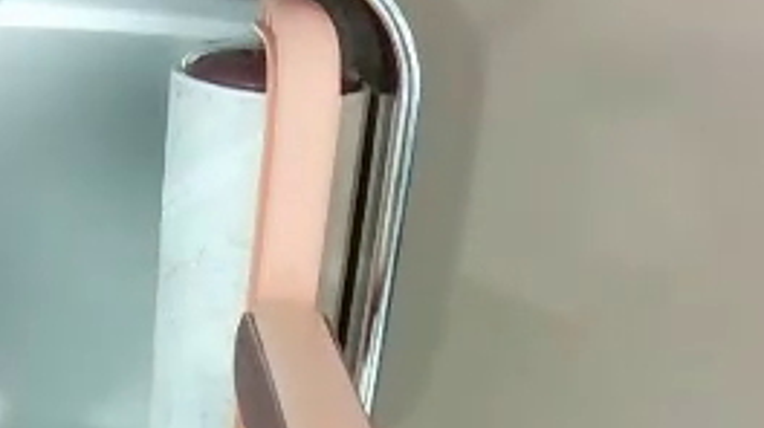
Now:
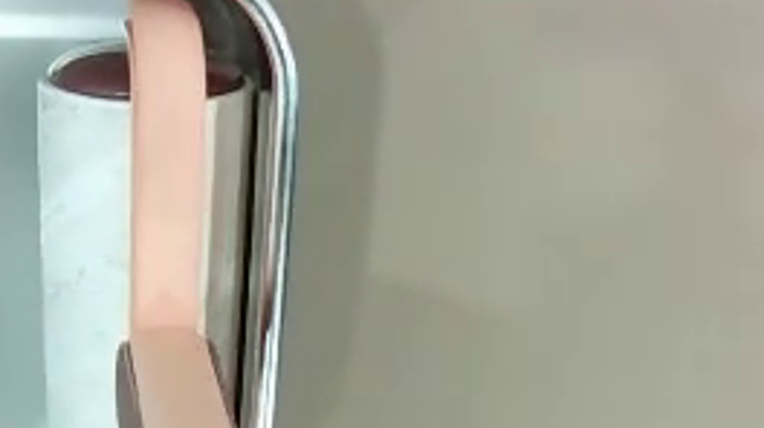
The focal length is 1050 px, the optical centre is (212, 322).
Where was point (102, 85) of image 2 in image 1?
[236, 77]
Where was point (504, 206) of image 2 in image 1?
[587, 223]
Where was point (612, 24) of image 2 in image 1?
[694, 59]
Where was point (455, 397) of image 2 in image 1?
[529, 403]
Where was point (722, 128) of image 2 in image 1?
out of view
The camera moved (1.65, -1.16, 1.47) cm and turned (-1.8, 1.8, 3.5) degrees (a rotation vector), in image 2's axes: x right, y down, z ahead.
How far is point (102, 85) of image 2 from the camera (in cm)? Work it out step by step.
In image 1: (236, 77)
Lens distortion: small
Without the rotation = (236, 77) rotated by (1.8, -1.8, -3.5) degrees = (187, 42)
Shift in x = 187 - 102 = 85 px
Pixels from centre = 187 - 212 = -25 px
Depth = (focal length * move right - pixels from centre * move ahead) / shift = (1050 * 1.65 - (-25) * 1.47) / 85 = (1732.5 - (-36.75)) / 85 = 1769.25 / 85 = 20.8 cm
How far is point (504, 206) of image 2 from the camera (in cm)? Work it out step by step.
In image 1: (587, 223)
Lens distortion: too large to triangulate
Depth: about 25.3 cm
